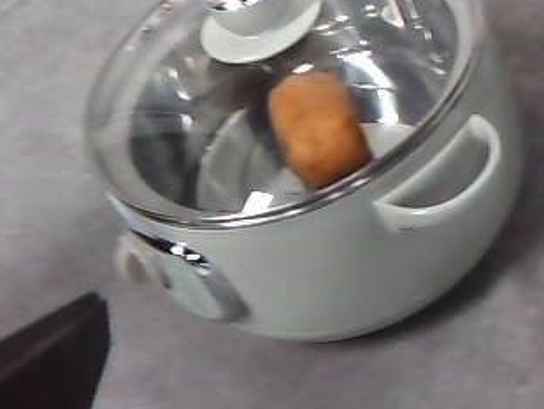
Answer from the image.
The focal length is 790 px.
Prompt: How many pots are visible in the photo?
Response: One pot.

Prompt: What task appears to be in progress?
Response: The gripper appears to be handling a lidded pot or an item associated with it, though the exact action is unclear.

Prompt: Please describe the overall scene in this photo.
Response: A pale green pot with a transparent lid and a side handle stands on a mottled grey surface. An orange-brown, rounded block-like item is visible through the lid. A dark, angular object, probably part of the gripper, enters the view at the lower left.

Prompt: Depth to pixel (x=214, y=274), please. I need it in cm. Round it. Digits only.
Response: 42

